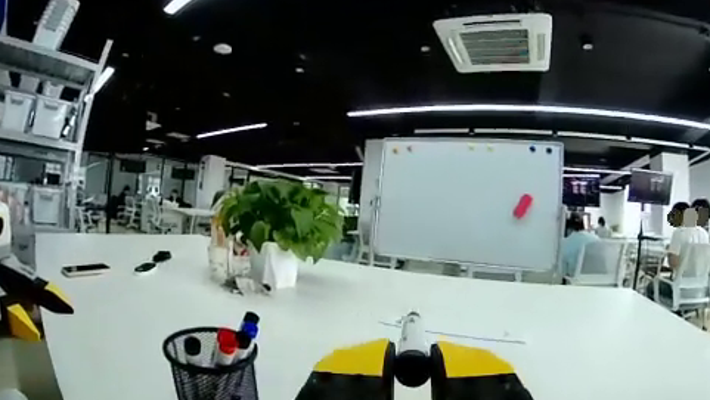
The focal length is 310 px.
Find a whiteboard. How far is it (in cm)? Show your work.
Pixel: (447, 192)
Endpoints: (464, 261), (476, 139)
Size in the image = √((476 − 464)² + (261 − 139)²) = 123 px
True size ≈ 57.7 cm
Distance = focal length × true size ÷ size in the image = 310 × 57.7 ÷ 123 = 145.4 cm
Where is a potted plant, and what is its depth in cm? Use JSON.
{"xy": [287, 222], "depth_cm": 73.6}
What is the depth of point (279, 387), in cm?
31.4
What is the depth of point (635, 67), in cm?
241.1
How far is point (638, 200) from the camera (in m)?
2.596
